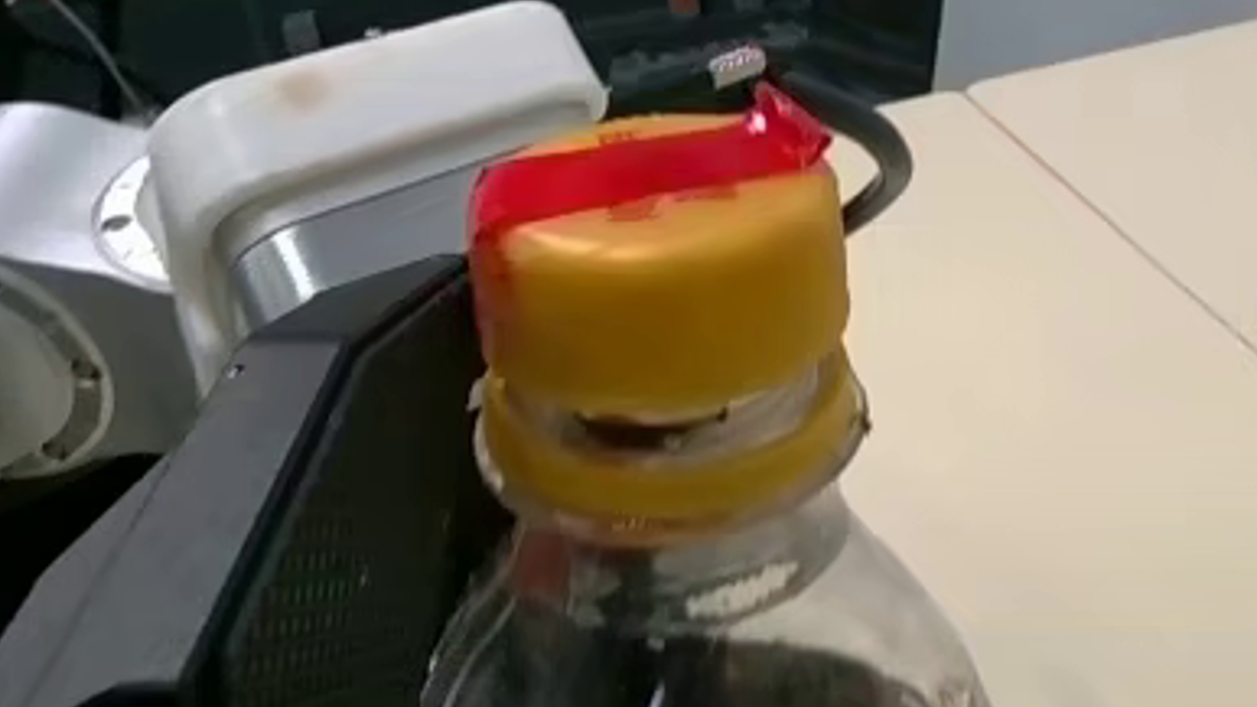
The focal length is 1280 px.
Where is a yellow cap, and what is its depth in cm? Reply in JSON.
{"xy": [662, 307], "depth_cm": 8.4}
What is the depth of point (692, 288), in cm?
8.4
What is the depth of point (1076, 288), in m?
0.510
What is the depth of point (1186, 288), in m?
0.499
